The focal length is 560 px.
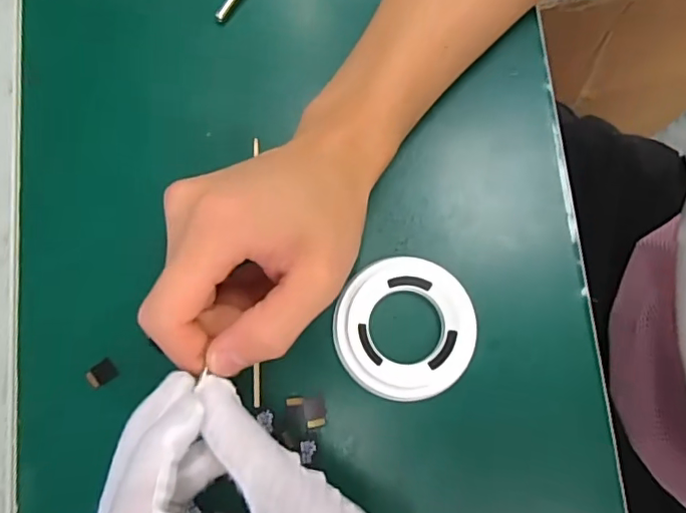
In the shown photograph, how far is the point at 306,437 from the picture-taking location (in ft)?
0.93

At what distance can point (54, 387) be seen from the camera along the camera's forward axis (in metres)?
0.28

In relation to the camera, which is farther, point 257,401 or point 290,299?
point 257,401

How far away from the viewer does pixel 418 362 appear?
0.946ft

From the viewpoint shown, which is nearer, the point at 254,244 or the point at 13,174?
the point at 254,244

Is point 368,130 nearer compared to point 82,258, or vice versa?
point 368,130

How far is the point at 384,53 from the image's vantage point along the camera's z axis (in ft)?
0.89

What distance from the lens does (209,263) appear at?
0.21m

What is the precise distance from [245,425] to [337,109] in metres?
0.15

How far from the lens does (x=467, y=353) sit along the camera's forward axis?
0.28 m

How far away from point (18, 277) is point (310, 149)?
16.8 cm

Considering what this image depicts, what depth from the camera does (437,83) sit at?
0.29 meters

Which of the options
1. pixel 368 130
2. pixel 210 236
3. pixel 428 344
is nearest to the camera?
pixel 210 236

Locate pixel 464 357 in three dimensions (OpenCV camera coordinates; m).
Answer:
(0.062, 0.051, 0.283)

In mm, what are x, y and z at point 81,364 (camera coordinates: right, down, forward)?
(-133, 55, 285)

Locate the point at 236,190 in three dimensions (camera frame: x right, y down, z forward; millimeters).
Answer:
(-42, -26, 220)

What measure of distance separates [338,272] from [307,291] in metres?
0.02

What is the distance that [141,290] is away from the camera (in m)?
0.31

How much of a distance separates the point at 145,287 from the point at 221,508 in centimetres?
12.4

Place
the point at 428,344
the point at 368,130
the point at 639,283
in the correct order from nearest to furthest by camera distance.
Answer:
the point at 368,130, the point at 428,344, the point at 639,283

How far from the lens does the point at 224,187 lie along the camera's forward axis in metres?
0.22

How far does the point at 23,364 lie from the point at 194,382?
118 mm

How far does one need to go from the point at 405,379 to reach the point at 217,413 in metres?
0.10
